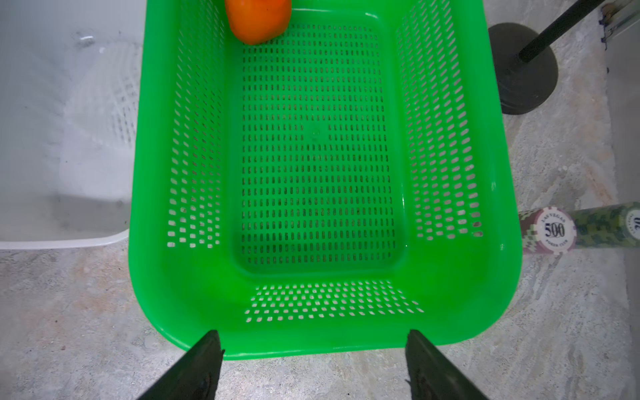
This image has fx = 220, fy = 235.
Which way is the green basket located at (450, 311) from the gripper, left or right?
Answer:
right
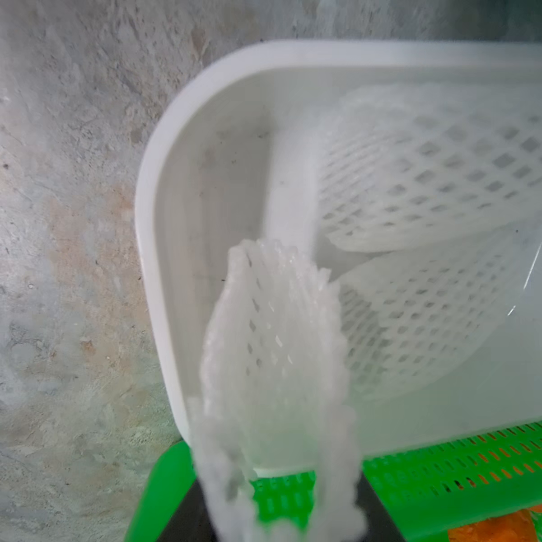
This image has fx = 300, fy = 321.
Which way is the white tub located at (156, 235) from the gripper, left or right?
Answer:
left
